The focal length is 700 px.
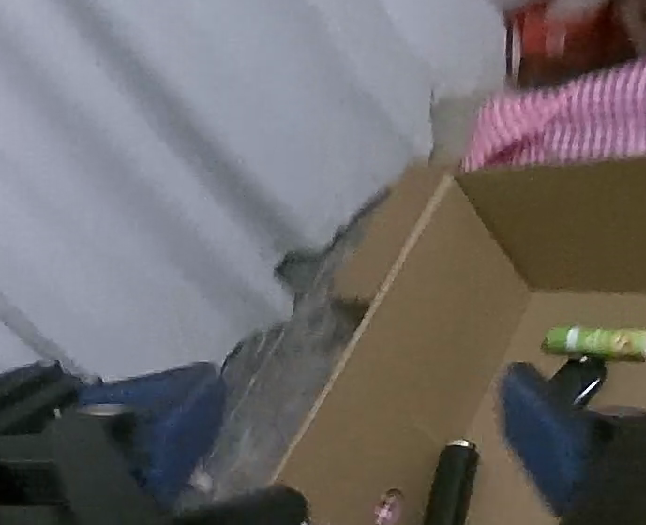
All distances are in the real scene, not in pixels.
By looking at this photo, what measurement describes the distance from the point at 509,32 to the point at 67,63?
3.058 ft

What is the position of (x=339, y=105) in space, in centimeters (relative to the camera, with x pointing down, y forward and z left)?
(-33.0, 145.3, -3.4)

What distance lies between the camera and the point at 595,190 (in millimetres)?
377

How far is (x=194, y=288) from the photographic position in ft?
4.35

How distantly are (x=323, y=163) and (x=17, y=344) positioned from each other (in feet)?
2.34

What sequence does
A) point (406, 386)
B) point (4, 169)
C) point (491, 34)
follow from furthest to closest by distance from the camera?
point (491, 34)
point (4, 169)
point (406, 386)

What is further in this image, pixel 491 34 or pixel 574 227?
pixel 491 34

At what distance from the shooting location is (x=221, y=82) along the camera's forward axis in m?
1.30

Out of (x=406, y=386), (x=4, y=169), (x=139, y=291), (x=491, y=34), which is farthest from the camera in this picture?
(x=491, y=34)

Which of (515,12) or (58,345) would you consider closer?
(58,345)

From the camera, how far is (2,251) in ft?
3.55

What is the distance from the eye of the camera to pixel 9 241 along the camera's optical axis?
109.1 cm

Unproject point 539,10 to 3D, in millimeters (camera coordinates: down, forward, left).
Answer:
(-555, 1432, -478)

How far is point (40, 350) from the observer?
113.1cm

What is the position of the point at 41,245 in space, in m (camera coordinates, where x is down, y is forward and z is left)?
(-0.025, 1.126, 0.477)

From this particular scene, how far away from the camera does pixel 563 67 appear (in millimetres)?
1329

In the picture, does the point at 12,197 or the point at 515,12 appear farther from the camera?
the point at 515,12

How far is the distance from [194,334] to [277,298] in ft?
0.65

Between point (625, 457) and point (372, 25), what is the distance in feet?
4.95

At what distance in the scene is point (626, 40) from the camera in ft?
4.07

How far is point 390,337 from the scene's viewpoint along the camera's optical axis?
0.38 meters

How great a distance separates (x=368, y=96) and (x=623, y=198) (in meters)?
1.16

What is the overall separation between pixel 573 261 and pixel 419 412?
139mm
